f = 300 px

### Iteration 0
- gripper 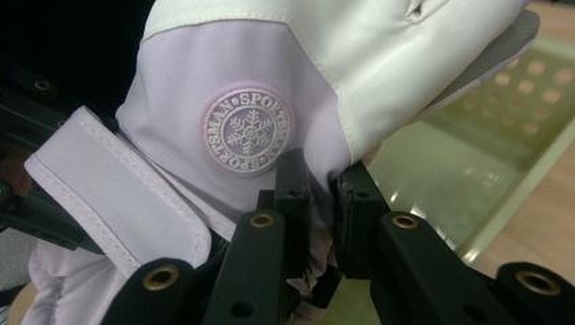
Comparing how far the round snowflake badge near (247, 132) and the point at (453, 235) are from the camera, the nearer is the round snowflake badge near (247, 132).

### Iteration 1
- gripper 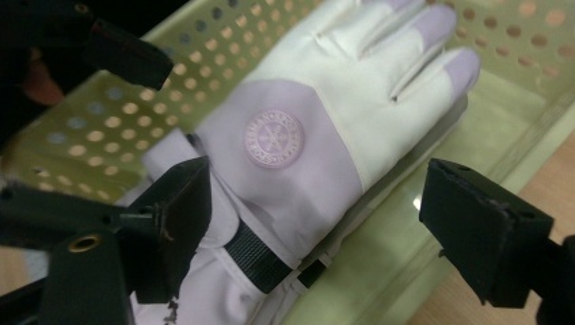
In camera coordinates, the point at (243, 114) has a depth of 14.8 centimeters.
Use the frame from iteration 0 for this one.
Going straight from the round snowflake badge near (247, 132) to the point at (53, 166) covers 6.3 centimeters.
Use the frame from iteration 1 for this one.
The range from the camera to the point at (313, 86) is 14.6 centimeters.
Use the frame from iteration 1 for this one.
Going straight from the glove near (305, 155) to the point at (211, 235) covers 5.7 centimeters.
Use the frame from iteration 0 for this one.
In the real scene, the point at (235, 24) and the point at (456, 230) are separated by 20.4 centimeters, point to point.
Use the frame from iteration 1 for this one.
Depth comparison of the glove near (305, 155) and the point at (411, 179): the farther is the point at (411, 179).
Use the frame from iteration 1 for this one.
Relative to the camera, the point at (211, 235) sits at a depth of 13.2 centimeters.
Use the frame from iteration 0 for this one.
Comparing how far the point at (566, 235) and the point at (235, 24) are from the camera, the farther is the point at (566, 235).
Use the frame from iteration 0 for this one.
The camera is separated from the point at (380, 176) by 24.5 centimeters.
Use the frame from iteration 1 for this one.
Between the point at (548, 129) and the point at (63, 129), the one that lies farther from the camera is the point at (63, 129).
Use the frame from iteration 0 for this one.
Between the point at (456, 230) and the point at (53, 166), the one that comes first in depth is the point at (53, 166).
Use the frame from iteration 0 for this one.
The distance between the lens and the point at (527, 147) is 22.1 centimeters.
